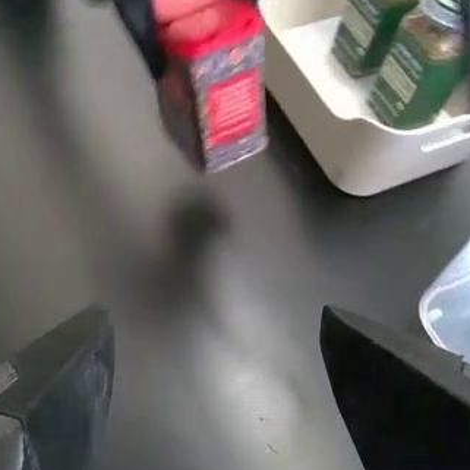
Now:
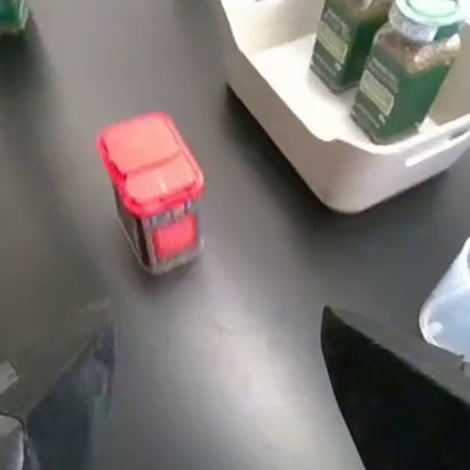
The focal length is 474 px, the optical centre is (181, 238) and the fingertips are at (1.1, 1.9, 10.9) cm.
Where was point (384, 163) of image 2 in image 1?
[400, 148]
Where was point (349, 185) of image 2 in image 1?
[363, 167]
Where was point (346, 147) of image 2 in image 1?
[365, 127]
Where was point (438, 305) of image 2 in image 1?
[441, 293]
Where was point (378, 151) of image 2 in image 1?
[397, 134]
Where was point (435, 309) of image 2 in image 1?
[438, 297]
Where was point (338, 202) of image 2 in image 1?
[351, 184]
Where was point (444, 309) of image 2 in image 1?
[447, 297]
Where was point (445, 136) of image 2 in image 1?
[462, 128]
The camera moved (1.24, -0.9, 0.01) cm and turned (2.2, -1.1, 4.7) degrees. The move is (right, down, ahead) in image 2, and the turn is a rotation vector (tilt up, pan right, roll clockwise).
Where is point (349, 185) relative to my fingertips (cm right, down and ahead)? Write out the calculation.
In image 1: (363, 167)
Lens distortion: small
With the camera's turn undone = (363, 167) rotated by (-2.2, 1.1, -4.7) degrees = (367, 170)
Shift in x = 367 - 349 = 18 px
Pixels from centre = 367 - 181 = 186 px
Depth = (focal length * move right - pixels from centre * move ahead) / shift = (474 * 1.24 - 186 * 0.01) / 18 = (587.76 - 1.86) / 18 = 585.9 / 18 = 32.5 cm
Right of the camera = (x - centre x) * depth / focal length = (349 - 181) * 32.5 / 474 = 11.5 cm
Down from the camera = (y - centre y) * depth / focal length = (185 - 238) * 32.5 / 474 = -3.6 cm
Offset = (right, down, depth) - fingertips = (11.5, -3.6, 32.5) - (1.1, 1.9, 10.9) = (10.4, -5.5, 21.6) cm
Is that point where the fingertips would close? no
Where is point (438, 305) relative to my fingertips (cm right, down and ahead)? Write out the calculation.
In image 1: (441, 293)
Lens distortion: small
With the camera's turn undone = (441, 293) rotated by (-2.2, 1.1, -4.7) degrees = (459, 290)
Shift in x = 459 - 438 = 21 px
Pixels from centre = 459 - 181 = 278 px
Depth = (focal length * move right - pixels from centre * move ahead) / shift = (474 * 1.24 - 278 * 0.01) / 21 = (587.76 - 2.78) / 21 = 584.98 / 21 = 27.9 cm
Right of the camera: about 15.3 cm
Down from the camera: about 3.9 cm
Offset = (right, down, depth) - fingertips = (15.3, 3.9, 27.9) - (1.1, 1.9, 10.9) = (14.2, 2.0, 17.0) cm
Is that point where the fingertips would close? no
